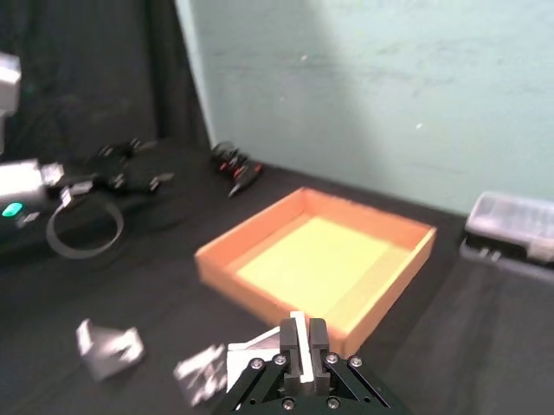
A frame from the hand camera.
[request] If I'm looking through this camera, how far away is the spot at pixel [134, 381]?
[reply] Approx. 0.295 meters.
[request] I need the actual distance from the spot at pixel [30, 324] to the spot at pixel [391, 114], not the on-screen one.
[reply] Approx. 0.759 meters.
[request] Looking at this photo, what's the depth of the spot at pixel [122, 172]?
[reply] Approx. 0.435 meters.
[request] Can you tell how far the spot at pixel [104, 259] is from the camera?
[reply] Approx. 0.459 meters.
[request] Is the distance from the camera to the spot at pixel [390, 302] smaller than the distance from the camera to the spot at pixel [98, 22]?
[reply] Yes.
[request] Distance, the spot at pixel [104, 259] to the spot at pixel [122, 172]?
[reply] Approx. 0.124 meters.
